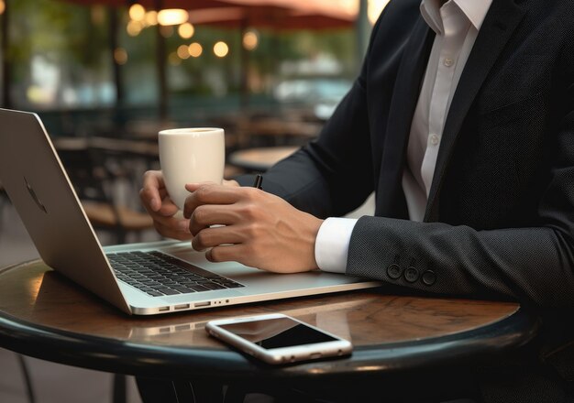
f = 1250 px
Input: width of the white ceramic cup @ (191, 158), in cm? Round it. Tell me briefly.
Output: Measured across, the white ceramic cup @ (191, 158) comes to 9 cm.
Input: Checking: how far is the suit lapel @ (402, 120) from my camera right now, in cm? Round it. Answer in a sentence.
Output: In this image, the depth of the suit lapel @ (402, 120) is roughly 163 cm.
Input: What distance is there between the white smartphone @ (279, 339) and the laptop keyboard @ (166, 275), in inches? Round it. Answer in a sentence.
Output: The laptop keyboard @ (166, 275) lies at a distance from the white smartphone @ (279, 339) of about 10 in.
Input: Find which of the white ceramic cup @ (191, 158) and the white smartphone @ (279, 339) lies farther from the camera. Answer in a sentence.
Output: Depth comparison of the white ceramic cup @ (191, 158) and the white smartphone @ (279, 339): the farther is the white ceramic cup.
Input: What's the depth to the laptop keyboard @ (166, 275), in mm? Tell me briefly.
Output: The laptop keyboard @ (166, 275) is at a depth of 1385 mm.
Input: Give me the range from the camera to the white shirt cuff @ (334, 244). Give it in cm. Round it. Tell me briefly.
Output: The depth of the white shirt cuff @ (334, 244) is 137 cm.
